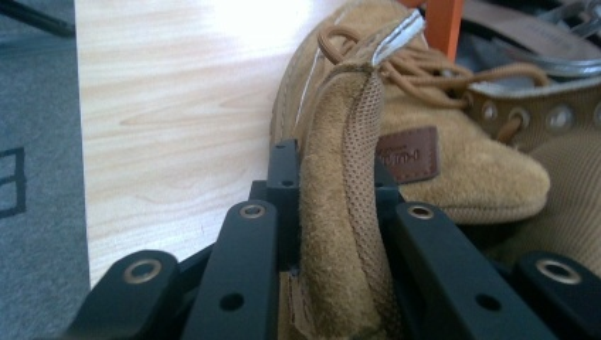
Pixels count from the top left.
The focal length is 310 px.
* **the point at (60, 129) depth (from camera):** 883 millimeters
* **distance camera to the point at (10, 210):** 784 millimeters
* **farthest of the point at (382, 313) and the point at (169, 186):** The point at (169, 186)
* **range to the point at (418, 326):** 63 millimeters
